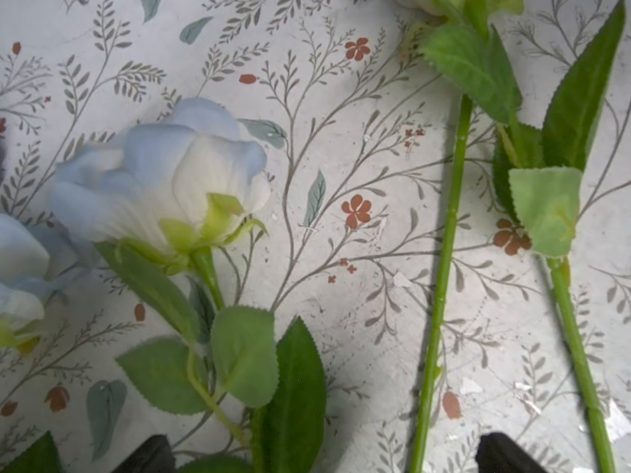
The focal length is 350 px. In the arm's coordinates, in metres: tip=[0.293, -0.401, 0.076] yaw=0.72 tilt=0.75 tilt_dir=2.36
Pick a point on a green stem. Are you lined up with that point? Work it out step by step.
Green stem: at (428, 380)
Going straight down, the gripper lands at: (332, 416)
Error right in the picture ≈ 0.042 m
Error up in the picture ≈ 0.015 m
Picture right, in the arm's axes = (cos(yaw), sin(yaw)) = (cos(0.72), sin(0.72)) = (0.752, 0.659)
Picture up, in the arm's axes = (-sin(yaw), cos(yaw)) = (-0.659, 0.752)
Move = error right × picture right + error up × picture up = 0.042 × (0.752, 0.659) + 0.015 × (-0.659, 0.752) = (0.022, 0.039) m
Goal = tip + move = (0.293, -0.401) + (0.022, 0.039) = (0.315, -0.362) m
Length of the move = √(0.022² + 0.039²) = 0.045 m
Lined up (within 0.02 m)? 0.045 ≥ 0.02, so no
